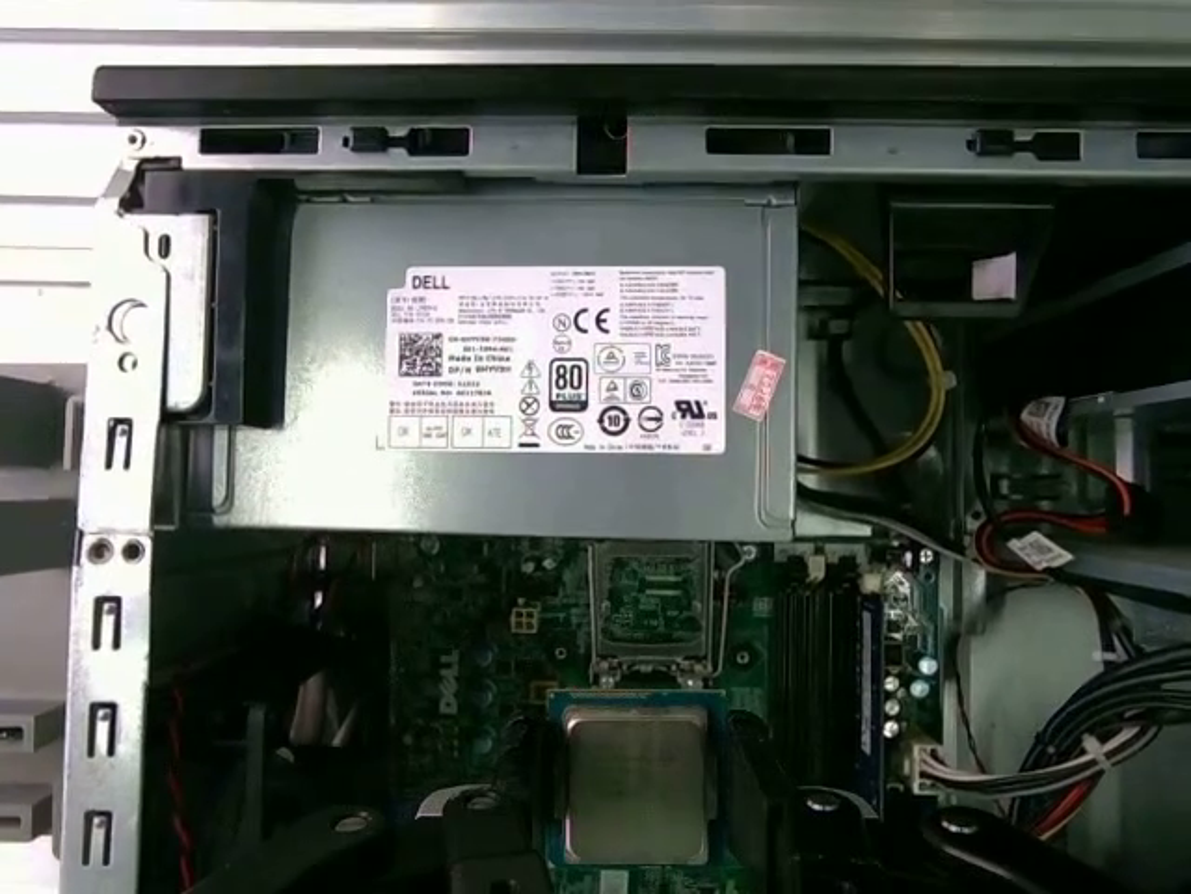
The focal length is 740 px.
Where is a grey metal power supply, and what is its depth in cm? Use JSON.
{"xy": [523, 358], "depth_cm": 16.8}
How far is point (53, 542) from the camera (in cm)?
31.2
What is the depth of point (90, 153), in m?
0.340
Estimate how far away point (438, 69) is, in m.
0.157
